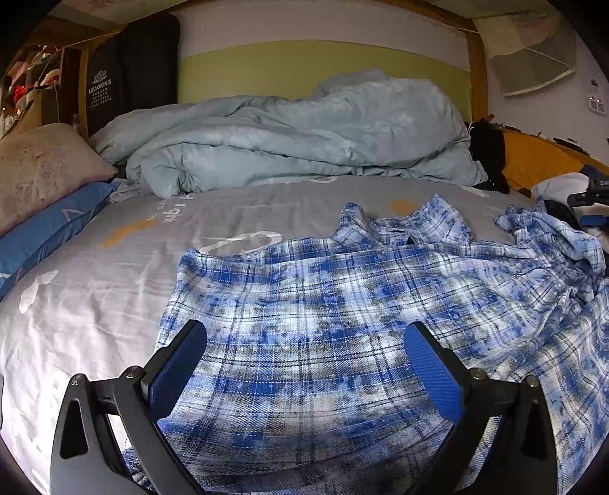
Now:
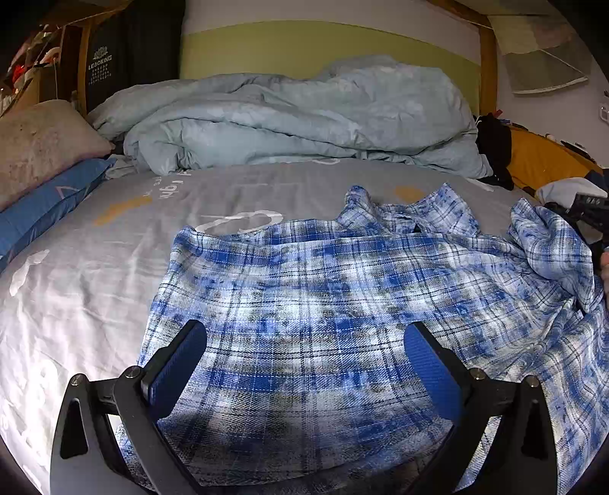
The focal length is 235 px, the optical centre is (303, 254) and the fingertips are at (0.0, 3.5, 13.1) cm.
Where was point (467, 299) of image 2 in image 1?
[458, 304]
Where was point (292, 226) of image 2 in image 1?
[290, 245]
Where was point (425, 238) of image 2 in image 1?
[417, 250]
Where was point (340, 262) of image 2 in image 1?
[335, 277]
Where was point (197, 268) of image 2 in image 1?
[202, 287]
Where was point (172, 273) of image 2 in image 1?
[179, 292]
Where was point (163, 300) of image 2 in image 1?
[171, 316]
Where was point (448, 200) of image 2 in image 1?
[440, 210]
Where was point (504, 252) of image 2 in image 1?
[499, 256]
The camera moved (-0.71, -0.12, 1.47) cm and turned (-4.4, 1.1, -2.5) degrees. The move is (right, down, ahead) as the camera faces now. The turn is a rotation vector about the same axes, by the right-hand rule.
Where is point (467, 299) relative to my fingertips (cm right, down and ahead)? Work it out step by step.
Same point in image 1: (458, 304)
Lens distortion: too large to triangulate
Depth ≈ 16.0 cm
Right of the camera ≈ 13.9 cm
Down from the camera ≈ 3.8 cm
From the fingertips = (right, down, depth) - fingertips = (13.9, 3.8, 16.0) - (0.0, 3.5, 13.1) = (13.9, 0.3, 2.9) cm
Would the fingertips close on that exact spot? no
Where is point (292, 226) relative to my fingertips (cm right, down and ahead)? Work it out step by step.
Same point in image 1: (290, 245)
Lens distortion: small
Corrected for the turn = (290, 245) rotated by (4.4, -1.1, 2.5) degrees = (286, 226)
Disparity in x = 286 - 292 = -6 px, too small to triangulate
Depth ≈ 24.9 cm
Right of the camera = (x - centre x) × depth / focal length = (292 - 303) × 24.9 / 235 = -1.2 cm
Down from the camera = (y - centre y) × depth / focal length = (226 - 254) × 24.9 / 235 = -3.0 cm
From the fingertips = (right, down, depth) - fingertips = (-1.2, -3.0, 24.9) - (0.0, 3.5, 13.1) = (-1.2, -6.5, 11.8) cm
Would the fingertips close on that exact spot? no
